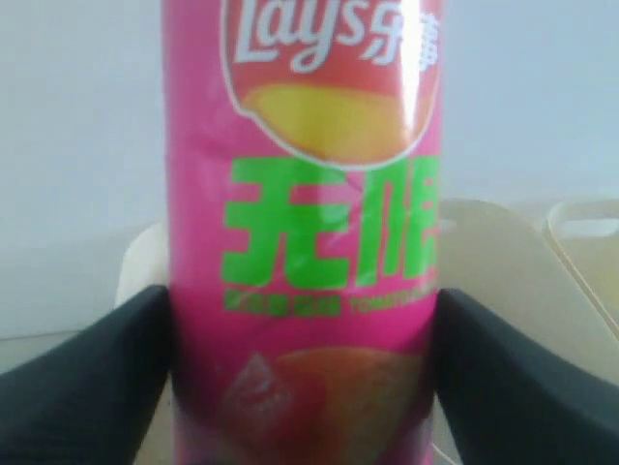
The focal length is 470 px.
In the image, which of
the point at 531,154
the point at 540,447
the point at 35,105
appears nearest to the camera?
the point at 540,447

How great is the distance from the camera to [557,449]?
64 mm

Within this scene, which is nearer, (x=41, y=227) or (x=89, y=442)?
(x=89, y=442)

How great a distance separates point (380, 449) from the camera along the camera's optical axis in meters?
0.10

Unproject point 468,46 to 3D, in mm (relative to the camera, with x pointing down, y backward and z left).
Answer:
(-117, -343, -115)

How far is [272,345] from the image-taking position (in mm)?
92

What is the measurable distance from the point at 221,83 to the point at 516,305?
434 millimetres

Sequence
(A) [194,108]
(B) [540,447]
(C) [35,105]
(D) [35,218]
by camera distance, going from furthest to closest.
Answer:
(D) [35,218] → (C) [35,105] → (A) [194,108] → (B) [540,447]

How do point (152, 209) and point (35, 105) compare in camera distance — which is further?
point (152, 209)

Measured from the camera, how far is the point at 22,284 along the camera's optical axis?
17.17 inches

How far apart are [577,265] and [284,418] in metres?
0.51

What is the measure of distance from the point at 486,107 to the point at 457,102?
0.03 meters

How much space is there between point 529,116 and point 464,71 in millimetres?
90

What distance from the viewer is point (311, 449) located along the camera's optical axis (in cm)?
9.5

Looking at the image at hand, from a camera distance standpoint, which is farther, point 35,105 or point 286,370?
point 35,105

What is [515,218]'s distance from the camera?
0.46 metres

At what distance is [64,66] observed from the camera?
30.0cm

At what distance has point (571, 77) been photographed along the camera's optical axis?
0.38 meters

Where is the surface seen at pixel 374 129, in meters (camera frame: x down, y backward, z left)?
(-0.016, -0.090, -0.013)

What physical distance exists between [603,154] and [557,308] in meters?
0.16

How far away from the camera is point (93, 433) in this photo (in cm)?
7.7

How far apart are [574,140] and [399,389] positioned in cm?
42.2

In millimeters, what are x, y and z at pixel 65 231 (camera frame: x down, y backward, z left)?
(17, -404, 204)
